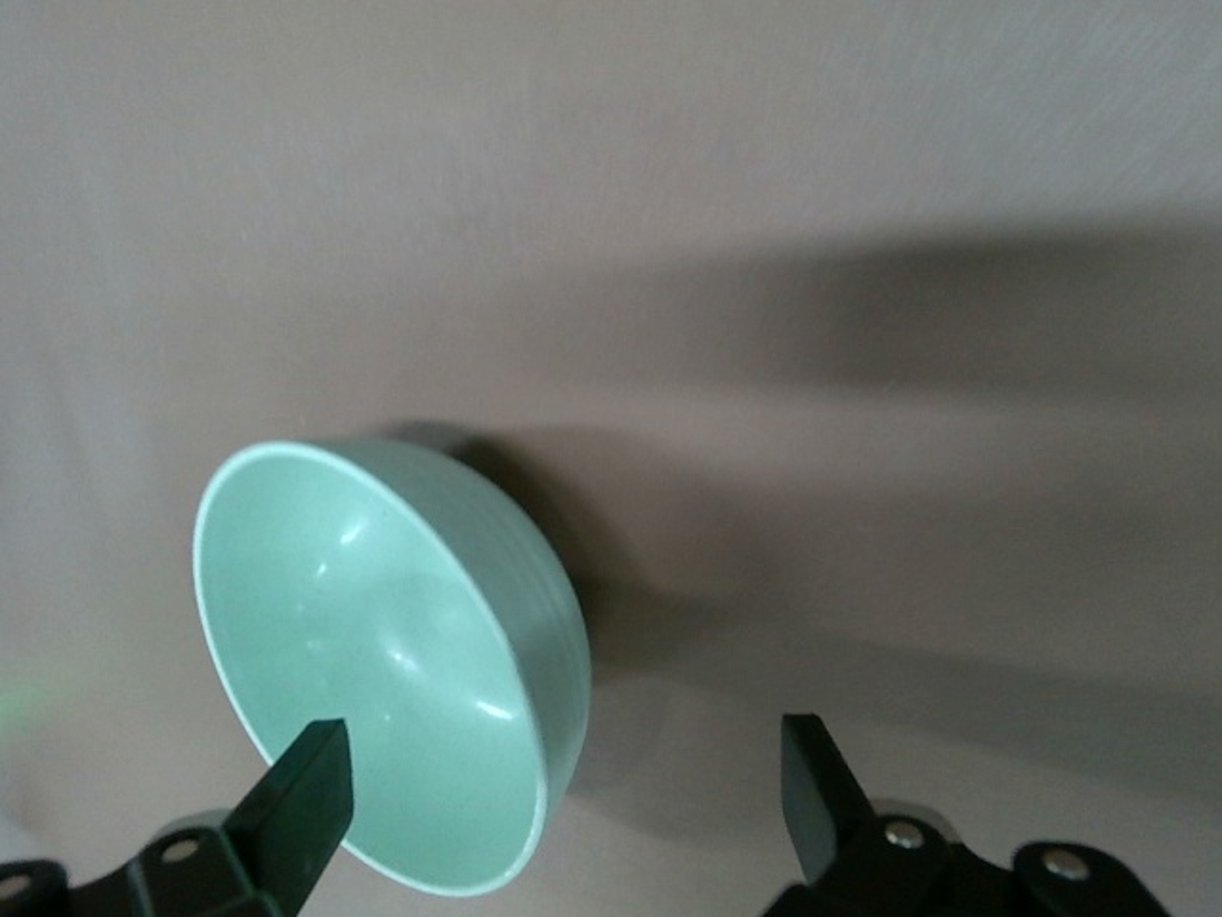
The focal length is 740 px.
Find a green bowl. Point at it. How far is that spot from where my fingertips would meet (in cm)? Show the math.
Where the fingertips would meet: at (567, 730), depth ≈ 16.4 cm
Green bowl: at (379, 591), depth ≈ 24.9 cm
Ahead = object depth - fingertip depth = 24.9 - 16.4 = 8.5 cm
Right of the fingertips ≈ -6.9 cm
Down from the fingertips ≈ -1.6 cm
Total distance = √(ahead² + right² + down²) = √(8.5² + (-6.9)² + (-1.6)²) = 11.1 cm
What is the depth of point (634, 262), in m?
0.18
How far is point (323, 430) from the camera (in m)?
0.26
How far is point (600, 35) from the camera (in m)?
0.17
